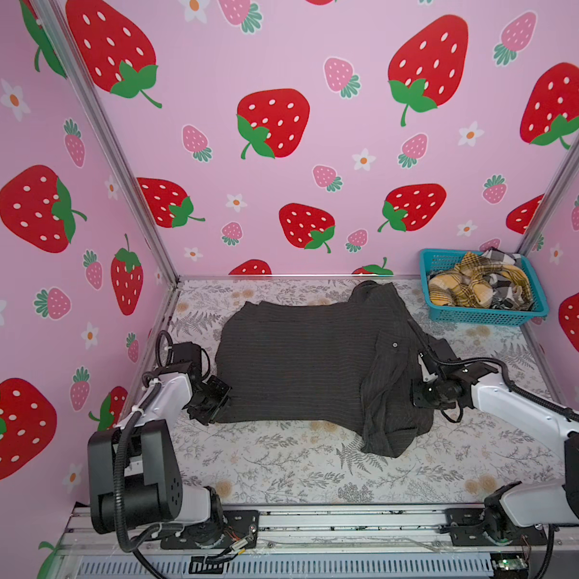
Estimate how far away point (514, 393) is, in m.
0.560
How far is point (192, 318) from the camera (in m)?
1.126
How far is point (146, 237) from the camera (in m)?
1.088
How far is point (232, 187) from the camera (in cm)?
101.3
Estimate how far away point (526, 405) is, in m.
0.534
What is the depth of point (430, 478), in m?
0.821
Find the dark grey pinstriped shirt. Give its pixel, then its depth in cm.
(356, 366), 93.2 cm
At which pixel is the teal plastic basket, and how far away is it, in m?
(431, 260), 1.190 m
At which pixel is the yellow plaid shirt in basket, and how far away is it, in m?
(467, 284), 1.078 m
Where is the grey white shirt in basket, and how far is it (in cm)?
(504, 294), 102.1 cm
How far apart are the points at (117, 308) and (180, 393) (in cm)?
48.5
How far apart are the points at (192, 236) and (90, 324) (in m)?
0.423
